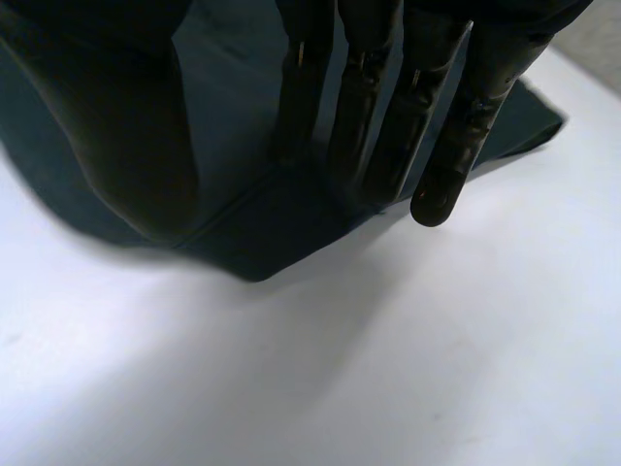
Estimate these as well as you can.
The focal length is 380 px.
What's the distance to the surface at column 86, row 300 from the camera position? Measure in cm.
Roughly 16.8 centimeters from the viewpoint.
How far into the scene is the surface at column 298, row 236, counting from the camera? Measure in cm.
I'd estimate 21.6 centimeters.
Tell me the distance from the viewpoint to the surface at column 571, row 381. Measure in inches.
That's 8.7 inches.
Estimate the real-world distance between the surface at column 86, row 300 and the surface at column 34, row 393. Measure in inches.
Roughly 1.6 inches.
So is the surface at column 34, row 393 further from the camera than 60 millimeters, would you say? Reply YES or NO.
YES
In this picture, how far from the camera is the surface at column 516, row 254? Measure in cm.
Looks like 27.3 centimeters.
